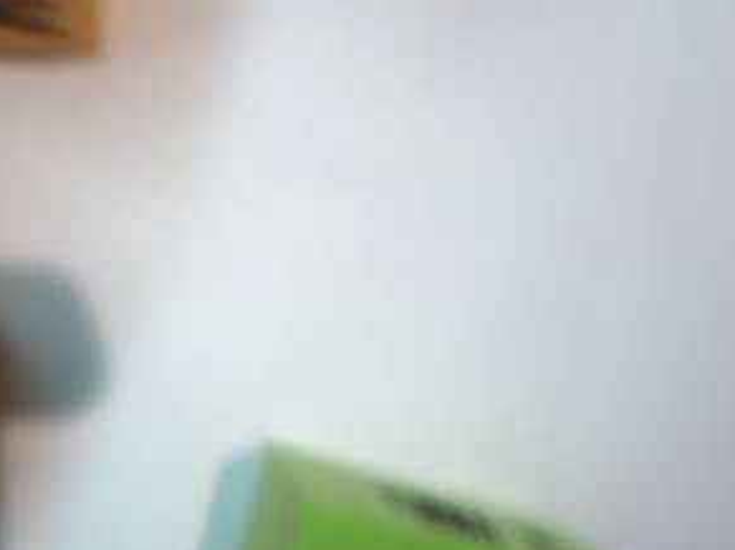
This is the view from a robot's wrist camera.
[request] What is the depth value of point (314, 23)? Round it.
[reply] 20 centimeters
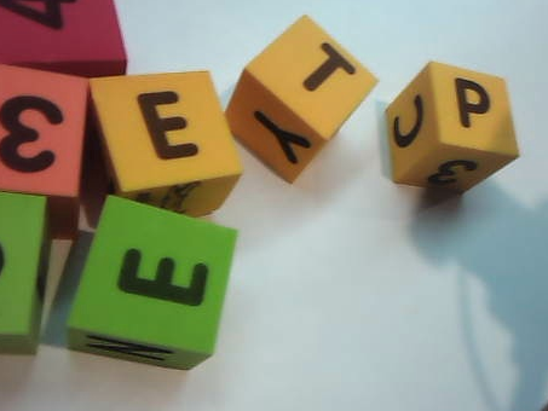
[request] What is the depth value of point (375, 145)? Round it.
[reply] 32 centimeters
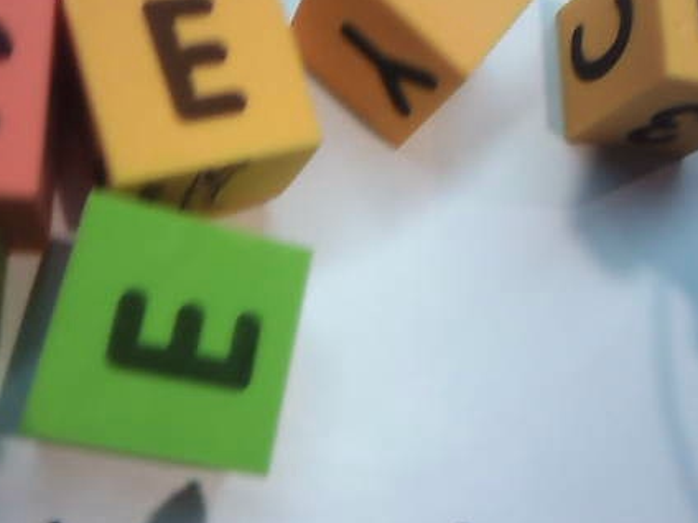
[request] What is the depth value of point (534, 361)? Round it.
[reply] 24 centimeters
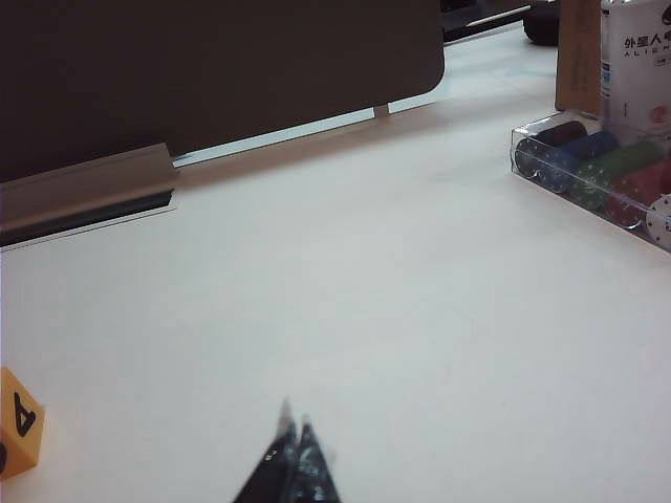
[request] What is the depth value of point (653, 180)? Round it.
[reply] 37 centimeters
